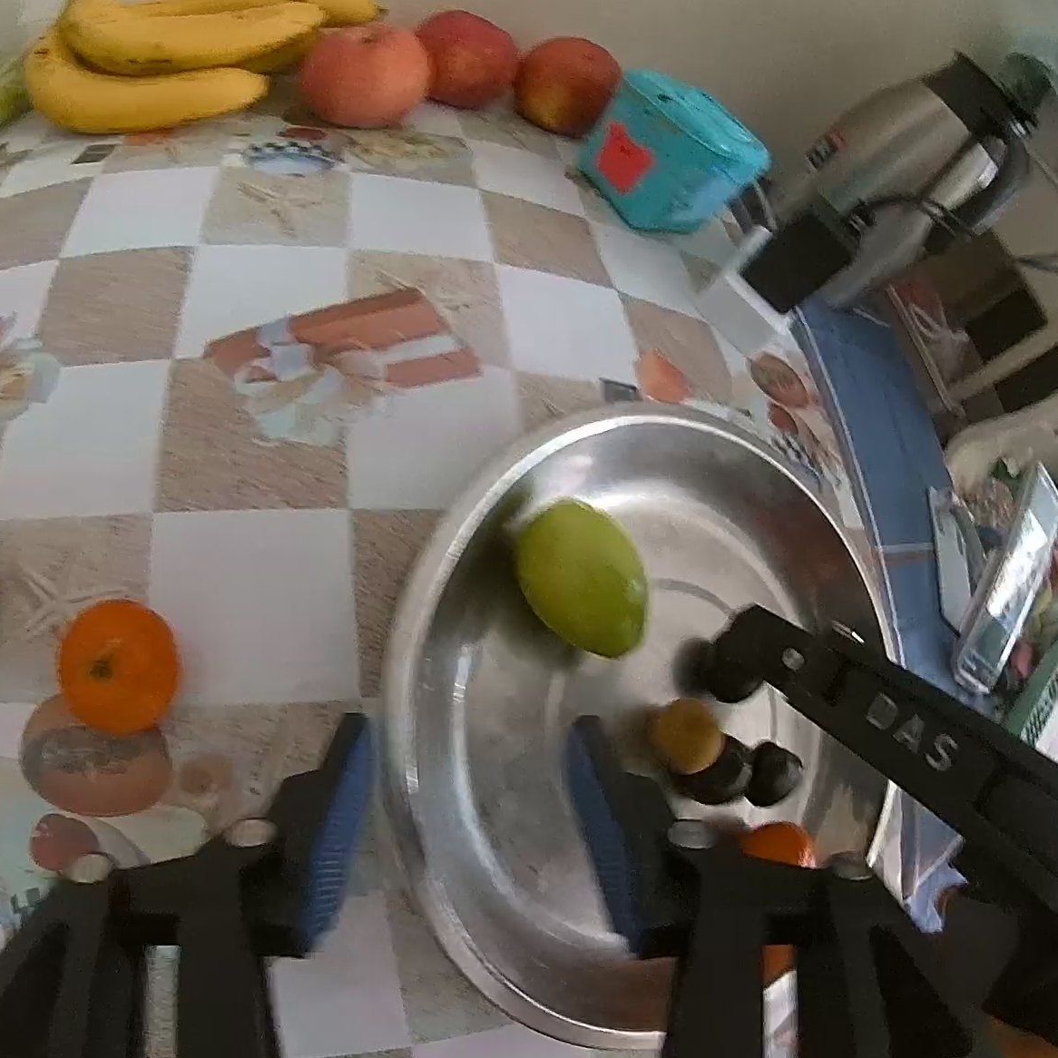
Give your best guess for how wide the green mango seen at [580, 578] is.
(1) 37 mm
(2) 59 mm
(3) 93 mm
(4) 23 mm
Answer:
1
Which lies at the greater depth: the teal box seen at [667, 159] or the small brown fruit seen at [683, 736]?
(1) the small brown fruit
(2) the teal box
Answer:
2
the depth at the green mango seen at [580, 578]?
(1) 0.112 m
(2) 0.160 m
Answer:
2
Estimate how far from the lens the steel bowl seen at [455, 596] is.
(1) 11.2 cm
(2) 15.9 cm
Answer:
2
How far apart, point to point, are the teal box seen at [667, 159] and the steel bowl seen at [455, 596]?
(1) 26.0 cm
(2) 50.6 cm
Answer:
1
